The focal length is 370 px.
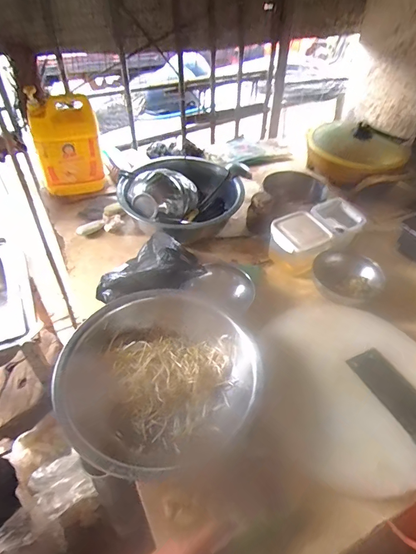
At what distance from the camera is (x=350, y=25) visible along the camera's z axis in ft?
4.74

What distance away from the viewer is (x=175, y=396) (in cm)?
72.9

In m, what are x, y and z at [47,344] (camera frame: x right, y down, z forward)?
(-0.598, 0.252, 1.377)

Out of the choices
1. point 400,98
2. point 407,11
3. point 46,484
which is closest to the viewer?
point 46,484

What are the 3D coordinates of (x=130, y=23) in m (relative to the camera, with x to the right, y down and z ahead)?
(-0.233, -0.765, 1.099)

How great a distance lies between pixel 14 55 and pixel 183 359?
109.5 cm

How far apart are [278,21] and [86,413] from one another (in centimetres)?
137.8

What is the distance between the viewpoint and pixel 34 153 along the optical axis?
127.0 cm

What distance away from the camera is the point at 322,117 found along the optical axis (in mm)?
2210

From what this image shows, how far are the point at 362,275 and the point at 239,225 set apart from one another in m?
0.39

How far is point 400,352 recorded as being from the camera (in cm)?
78.8

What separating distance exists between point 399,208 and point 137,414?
42.76 inches

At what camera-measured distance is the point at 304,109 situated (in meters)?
2.19

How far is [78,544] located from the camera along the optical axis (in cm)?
121.6

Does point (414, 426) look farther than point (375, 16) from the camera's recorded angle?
No

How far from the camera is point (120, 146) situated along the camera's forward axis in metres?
1.43

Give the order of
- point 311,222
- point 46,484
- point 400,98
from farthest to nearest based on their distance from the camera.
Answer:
point 400,98
point 46,484
point 311,222

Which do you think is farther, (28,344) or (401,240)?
(401,240)

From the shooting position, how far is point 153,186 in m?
1.01

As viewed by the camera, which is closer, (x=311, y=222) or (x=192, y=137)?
(x=311, y=222)

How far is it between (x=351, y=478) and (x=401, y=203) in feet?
3.21

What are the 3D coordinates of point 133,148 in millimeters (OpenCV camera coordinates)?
(-279, -479, 1370)

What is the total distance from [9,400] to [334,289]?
1.14m
